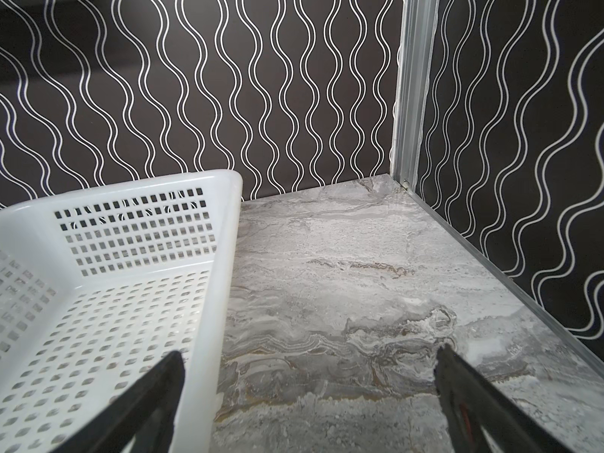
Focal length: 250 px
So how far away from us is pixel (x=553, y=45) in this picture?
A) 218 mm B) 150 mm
A
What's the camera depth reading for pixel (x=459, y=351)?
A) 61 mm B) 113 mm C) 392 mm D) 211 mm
D
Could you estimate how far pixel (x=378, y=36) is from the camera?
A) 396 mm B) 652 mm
A
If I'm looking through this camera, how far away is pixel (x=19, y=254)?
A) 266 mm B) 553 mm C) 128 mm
A
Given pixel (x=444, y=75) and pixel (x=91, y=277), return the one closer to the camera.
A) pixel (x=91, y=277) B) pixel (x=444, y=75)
A
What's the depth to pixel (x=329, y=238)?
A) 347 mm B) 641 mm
A
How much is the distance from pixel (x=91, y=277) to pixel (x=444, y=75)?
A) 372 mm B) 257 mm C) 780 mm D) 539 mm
D
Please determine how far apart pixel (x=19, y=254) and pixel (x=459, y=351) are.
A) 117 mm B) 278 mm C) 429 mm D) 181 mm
C
